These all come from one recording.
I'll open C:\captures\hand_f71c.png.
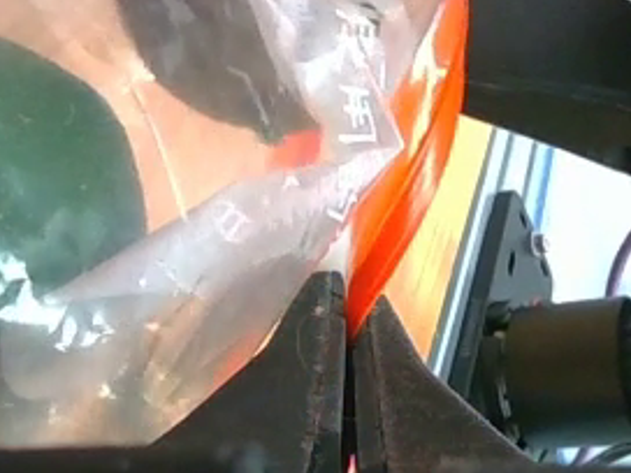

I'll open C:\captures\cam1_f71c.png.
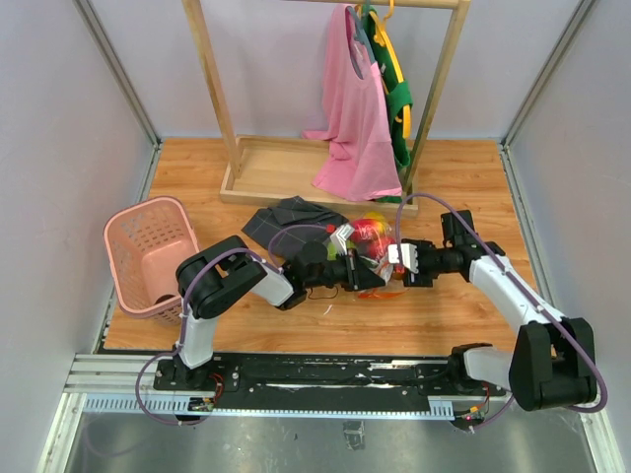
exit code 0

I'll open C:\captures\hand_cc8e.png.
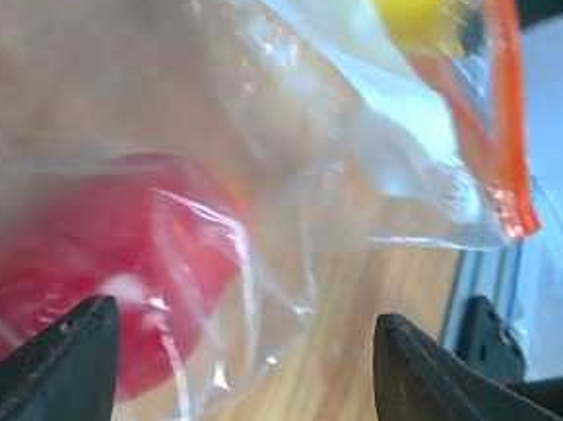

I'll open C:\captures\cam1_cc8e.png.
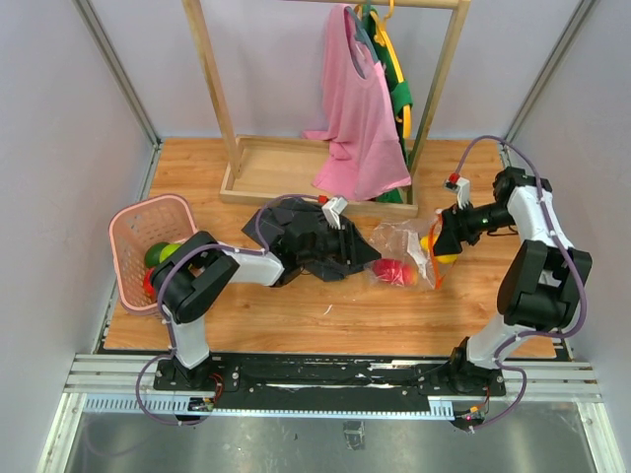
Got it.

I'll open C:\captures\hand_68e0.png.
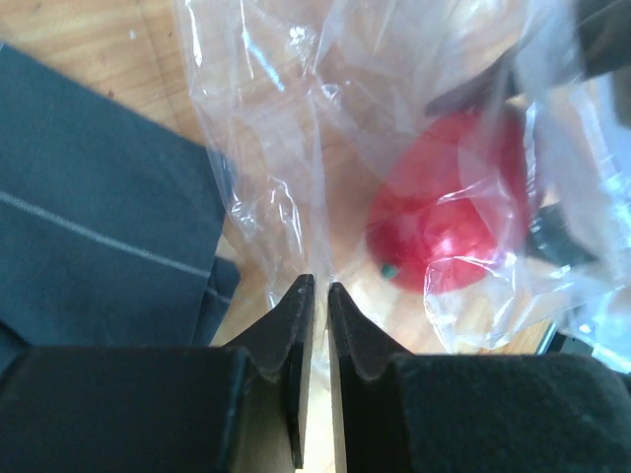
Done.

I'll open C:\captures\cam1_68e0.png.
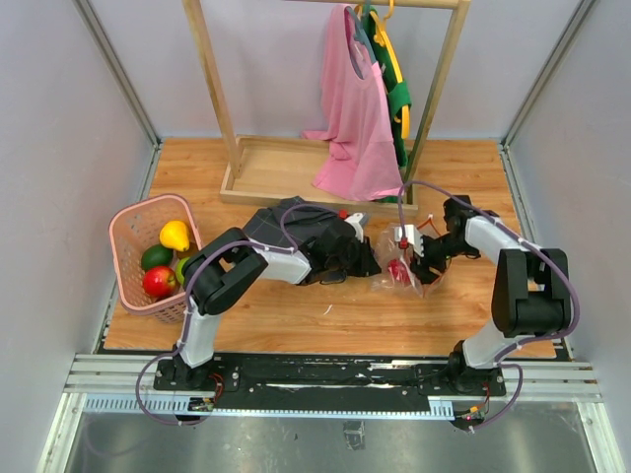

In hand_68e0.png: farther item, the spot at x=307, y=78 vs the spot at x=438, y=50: the spot at x=438, y=50
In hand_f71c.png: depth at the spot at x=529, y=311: 0.39 m
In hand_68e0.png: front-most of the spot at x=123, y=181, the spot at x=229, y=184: the spot at x=123, y=181
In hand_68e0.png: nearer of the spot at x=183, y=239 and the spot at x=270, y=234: the spot at x=183, y=239
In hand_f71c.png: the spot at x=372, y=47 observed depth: 0.16 m
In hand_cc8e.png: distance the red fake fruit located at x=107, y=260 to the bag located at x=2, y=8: 0.13 m
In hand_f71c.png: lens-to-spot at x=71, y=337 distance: 0.15 m
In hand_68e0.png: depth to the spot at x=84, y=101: 0.11 m
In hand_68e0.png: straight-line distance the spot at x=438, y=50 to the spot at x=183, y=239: 0.17 m
